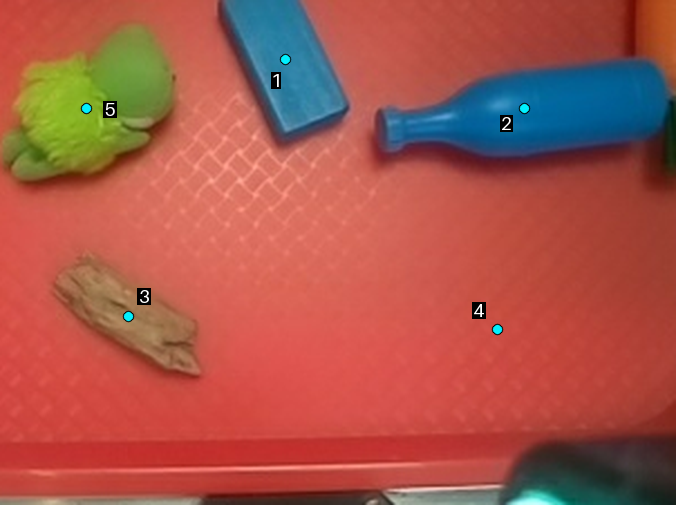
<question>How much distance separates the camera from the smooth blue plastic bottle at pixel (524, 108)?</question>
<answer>270 mm.</answer>
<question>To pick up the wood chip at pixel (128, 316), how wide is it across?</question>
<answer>22 mm.</answer>
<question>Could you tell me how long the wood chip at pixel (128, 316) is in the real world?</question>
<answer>61 mm.</answer>
